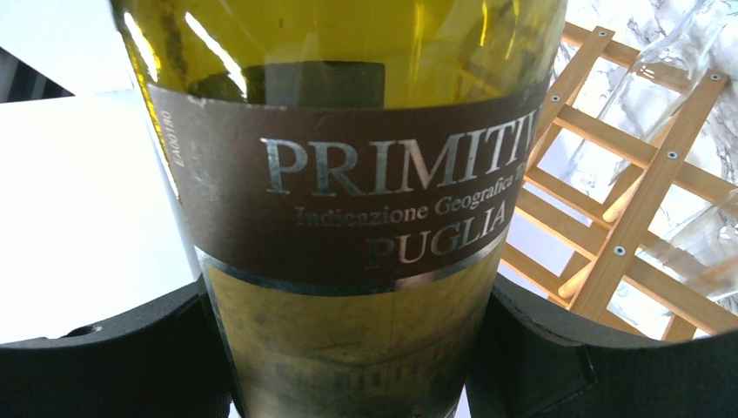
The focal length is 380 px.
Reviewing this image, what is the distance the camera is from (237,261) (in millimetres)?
64

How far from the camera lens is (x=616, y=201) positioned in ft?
1.25

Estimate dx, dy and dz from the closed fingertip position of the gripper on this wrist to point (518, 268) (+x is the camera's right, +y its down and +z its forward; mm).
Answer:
(158, 38, 239)

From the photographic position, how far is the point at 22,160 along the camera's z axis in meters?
0.69

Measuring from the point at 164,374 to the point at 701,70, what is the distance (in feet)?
1.54

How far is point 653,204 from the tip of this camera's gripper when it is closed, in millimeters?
266

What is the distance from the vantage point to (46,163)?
69.3 centimetres

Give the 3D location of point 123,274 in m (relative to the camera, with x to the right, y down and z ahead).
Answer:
(-0.414, 0.102, 0.620)

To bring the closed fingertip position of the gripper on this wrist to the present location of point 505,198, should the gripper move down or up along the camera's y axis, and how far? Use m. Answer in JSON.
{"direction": "up", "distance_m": 0.021}

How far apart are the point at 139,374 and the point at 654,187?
1.156 ft

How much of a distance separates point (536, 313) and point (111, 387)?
84 millimetres

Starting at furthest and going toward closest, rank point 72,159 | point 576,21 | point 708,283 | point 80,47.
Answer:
point 72,159 > point 80,47 > point 576,21 > point 708,283

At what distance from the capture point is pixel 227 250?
63mm

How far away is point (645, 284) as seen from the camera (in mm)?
268

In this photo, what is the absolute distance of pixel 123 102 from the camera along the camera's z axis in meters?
0.75

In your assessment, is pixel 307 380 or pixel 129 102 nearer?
pixel 307 380

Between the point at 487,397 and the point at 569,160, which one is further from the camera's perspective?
the point at 569,160

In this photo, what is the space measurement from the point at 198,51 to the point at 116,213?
0.74 metres

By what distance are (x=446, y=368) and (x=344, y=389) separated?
0.03m

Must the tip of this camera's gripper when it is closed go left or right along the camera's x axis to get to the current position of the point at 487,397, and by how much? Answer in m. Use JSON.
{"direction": "right", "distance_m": 0.039}

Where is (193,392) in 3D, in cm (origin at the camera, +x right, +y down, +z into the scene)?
(-4.3, 4.3, 9.0)

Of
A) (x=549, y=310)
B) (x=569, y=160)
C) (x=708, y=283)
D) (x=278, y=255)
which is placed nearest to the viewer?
(x=278, y=255)

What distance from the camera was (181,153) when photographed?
0.190ft

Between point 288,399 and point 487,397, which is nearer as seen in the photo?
point 288,399

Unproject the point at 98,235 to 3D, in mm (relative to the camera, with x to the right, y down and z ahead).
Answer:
(-471, 38, 642)

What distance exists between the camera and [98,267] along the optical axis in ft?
2.04

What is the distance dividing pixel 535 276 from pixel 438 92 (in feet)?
1.24
